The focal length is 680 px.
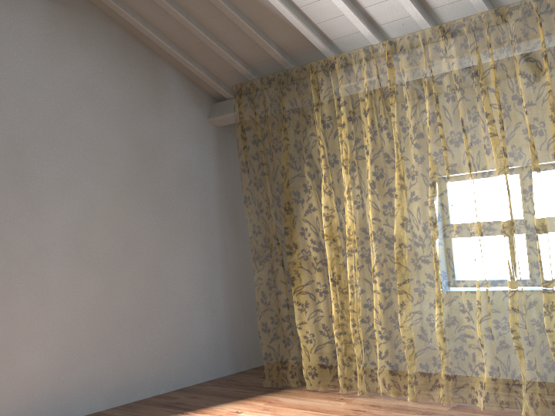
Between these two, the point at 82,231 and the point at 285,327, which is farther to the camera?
the point at 285,327

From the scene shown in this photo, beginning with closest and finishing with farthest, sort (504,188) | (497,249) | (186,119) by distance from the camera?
(186,119) → (497,249) → (504,188)

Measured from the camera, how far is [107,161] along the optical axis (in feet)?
18.1

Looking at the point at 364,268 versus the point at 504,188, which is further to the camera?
the point at 504,188

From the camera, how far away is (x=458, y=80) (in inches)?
504

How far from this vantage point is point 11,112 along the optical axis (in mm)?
4949

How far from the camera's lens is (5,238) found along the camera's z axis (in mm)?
4828

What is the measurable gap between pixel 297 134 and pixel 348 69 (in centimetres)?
198

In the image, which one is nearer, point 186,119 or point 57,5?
point 57,5

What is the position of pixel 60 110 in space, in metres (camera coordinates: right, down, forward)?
(-1.66, -0.75, 5.24)

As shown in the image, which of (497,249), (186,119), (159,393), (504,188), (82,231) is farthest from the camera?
(504,188)

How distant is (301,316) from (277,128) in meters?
9.81

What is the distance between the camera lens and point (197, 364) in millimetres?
6036

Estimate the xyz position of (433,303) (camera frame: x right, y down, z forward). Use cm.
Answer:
(306, 188, 1339)

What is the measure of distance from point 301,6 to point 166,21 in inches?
47.8

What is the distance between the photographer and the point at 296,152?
1611 centimetres

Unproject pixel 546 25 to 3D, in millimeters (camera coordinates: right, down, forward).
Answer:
(4541, -3081, 11474)

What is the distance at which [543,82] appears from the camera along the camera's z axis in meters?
11.8

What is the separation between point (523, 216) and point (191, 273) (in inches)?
316

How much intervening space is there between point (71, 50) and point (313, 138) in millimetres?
10789

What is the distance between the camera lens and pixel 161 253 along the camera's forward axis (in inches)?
230

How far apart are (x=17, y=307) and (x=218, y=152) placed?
7.83 ft

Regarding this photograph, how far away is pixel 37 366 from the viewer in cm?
493
